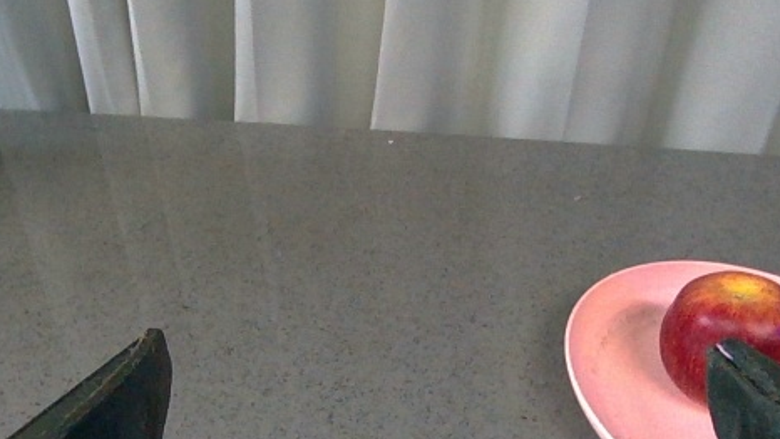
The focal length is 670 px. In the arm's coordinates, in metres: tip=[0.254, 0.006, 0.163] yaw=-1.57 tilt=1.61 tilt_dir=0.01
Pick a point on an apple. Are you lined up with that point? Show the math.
Apple: at (718, 307)
Where the gripper would land if lowered straight down: below the image
Error right in the image ≈ 0.190 m
Error up in the image ≈ 0.227 m
Image right, in the arm's axes = (cos(yaw), sin(yaw)) = (cos(-1.57), sin(-1.57)) = (0.001, -1.000)
Image up, in the arm's axes = (-sin(yaw), cos(yaw)) = (1.000, 0.001)
Move = error right × image right + error up × image up = 0.190 × (0.001, -1.000) + 0.227 × (1.000, 0.001) = (0.227, -0.190) m
Target = tip + move = (0.254, 0.006) + (0.227, -0.190) = (0.481, -0.184) m
Distance to move = √(0.227² + (-0.190)²) = 0.296 m
Lined up (within 0.02 m)? 0.296 ≥ 0.02, so no
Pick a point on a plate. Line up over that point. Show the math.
Plate: at (660, 433)
Where the gripper would land if lowered straight down: below the image
Error right in the image ≈ 0.162 m
Error up in the image ≈ 0.199 m
Image right, in the arm's axes = (cos(yaw), sin(yaw)) = (cos(-1.57), sin(-1.57)) = (0.001, -1.000)
Image up, in the arm's axes = (-sin(yaw), cos(yaw)) = (1.000, 0.001)
Move = error right × image right + error up × image up = 0.162 × (0.001, -1.000) + 0.199 × (1.000, 0.001) = (0.199, -0.162) m
Target = tip + move = (0.254, 0.006) + (0.199, -0.162) = (0.453, -0.156) m
Distance to move = √(0.199² + (-0.162)²) = 0.257 m
Already lined up (within 0.02 m)? 0.257 ≥ 0.02, so no
